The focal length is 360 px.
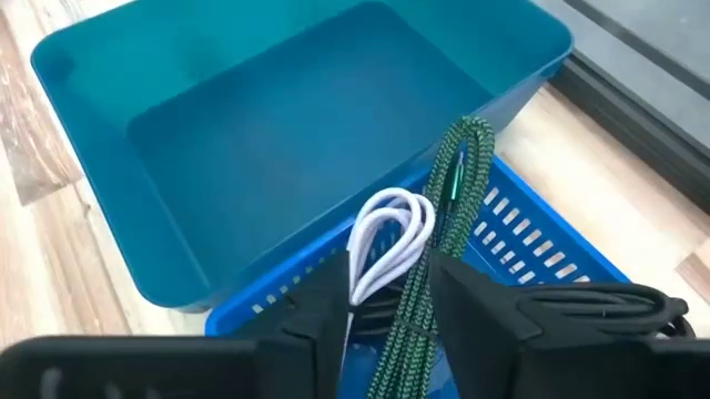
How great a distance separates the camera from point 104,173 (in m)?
0.18

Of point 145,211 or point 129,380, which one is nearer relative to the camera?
point 129,380

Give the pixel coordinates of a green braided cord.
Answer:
[466, 208]

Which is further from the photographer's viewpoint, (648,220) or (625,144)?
(625,144)

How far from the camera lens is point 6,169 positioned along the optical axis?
0.802 ft

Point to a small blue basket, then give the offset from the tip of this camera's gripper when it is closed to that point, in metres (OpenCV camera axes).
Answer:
(533, 244), offset (0.077, 0.002, 0.068)

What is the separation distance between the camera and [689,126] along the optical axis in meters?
0.26

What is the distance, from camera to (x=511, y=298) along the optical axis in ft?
0.24

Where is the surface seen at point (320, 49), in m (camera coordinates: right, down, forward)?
(-0.030, -0.125, 0.292)

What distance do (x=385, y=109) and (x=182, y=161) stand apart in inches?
5.81

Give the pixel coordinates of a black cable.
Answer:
(605,302)

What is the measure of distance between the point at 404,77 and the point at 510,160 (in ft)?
0.34

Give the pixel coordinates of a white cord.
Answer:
(387, 226)

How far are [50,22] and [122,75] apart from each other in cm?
14.9

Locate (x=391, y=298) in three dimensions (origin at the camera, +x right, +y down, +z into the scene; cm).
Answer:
(1.6, 4.5, 17.0)

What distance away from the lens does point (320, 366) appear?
63 millimetres

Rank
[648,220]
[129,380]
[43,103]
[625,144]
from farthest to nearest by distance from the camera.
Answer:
[43,103], [625,144], [648,220], [129,380]

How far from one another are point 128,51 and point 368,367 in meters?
0.24

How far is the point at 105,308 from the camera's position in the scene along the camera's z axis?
0.20 meters

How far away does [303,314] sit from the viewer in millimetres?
66

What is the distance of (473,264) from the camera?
210 mm
